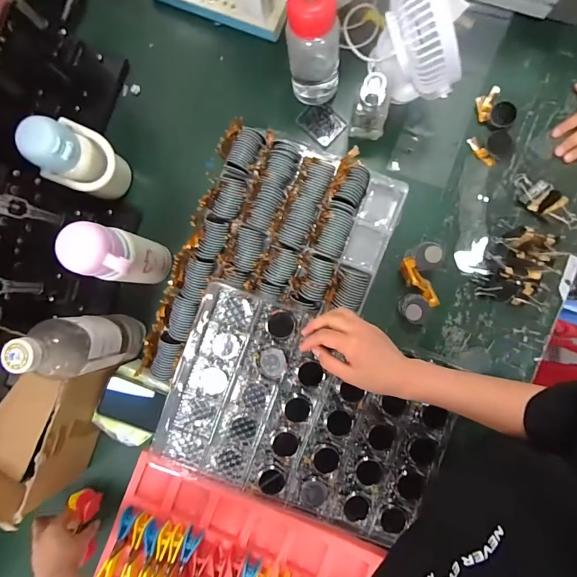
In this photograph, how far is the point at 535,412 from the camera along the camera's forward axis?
1.131 ft

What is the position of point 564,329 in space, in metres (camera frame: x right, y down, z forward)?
(0.707, 0.104, 0.916)

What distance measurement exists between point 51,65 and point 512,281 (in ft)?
2.656

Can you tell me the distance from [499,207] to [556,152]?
122 millimetres

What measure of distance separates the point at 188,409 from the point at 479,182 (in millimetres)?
600

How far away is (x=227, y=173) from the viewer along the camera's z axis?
0.592 m

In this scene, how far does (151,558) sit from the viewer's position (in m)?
0.578

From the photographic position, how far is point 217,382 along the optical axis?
1.842 feet

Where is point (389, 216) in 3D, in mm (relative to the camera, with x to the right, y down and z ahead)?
(168, -119, 594)

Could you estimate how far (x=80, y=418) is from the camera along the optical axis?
0.574 m

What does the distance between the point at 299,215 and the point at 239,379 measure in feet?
0.911

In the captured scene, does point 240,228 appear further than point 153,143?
No

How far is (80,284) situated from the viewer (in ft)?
1.923

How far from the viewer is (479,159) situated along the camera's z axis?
1.960ft

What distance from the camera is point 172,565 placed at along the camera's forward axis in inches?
22.75

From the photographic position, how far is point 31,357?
16.36 inches

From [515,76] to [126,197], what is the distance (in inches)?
27.33

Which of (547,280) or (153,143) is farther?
(153,143)

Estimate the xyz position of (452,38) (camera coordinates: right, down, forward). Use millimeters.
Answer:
(199, -305, 436)

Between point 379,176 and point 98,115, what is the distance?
513 millimetres
